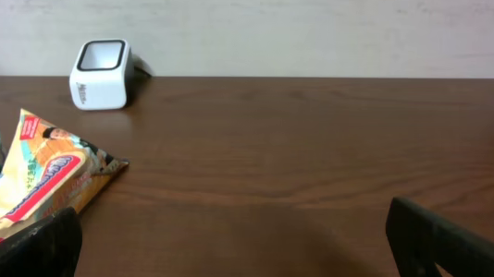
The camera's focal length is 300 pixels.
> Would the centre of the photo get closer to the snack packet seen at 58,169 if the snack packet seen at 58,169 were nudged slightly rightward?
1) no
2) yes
2
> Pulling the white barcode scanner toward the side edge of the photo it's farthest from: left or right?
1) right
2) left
1
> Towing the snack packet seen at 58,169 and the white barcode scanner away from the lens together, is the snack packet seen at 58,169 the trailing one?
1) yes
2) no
1
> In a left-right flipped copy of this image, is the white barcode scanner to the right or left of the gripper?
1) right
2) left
1
